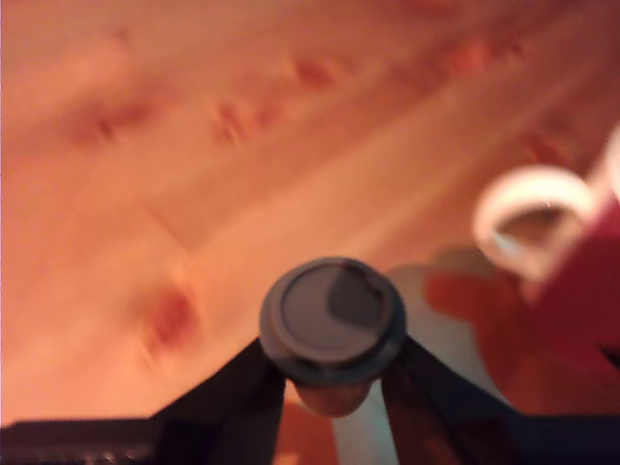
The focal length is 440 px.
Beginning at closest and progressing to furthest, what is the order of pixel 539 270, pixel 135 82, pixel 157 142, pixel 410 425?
pixel 410 425, pixel 539 270, pixel 157 142, pixel 135 82

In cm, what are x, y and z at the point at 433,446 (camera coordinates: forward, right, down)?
(8.0, 2.2, 3.8)

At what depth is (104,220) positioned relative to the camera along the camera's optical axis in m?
0.215

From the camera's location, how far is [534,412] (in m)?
0.173

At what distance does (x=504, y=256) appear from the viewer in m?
0.180

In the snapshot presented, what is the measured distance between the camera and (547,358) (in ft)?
0.609

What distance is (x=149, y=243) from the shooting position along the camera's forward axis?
0.685 ft

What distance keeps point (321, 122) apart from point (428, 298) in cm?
12.6

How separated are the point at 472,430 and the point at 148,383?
0.143 m

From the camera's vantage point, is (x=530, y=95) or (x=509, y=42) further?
(x=509, y=42)

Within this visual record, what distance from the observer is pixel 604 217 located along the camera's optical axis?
14.0 centimetres

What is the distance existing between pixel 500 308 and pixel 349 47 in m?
0.207

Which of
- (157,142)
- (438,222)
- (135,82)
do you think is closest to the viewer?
(438,222)

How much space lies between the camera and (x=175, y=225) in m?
0.216

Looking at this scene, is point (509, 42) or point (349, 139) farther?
point (509, 42)

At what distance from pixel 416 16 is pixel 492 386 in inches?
10.90

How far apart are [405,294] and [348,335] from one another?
0.105m

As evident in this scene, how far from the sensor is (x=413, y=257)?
8.33 inches

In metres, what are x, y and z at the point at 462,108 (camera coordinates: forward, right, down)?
(0.276, 0.094, -0.080)

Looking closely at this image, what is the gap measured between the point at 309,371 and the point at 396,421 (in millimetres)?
26

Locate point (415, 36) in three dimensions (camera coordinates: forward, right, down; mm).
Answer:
(320, 74, -146)

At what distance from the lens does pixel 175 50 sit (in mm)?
297

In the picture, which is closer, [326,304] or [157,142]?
[326,304]
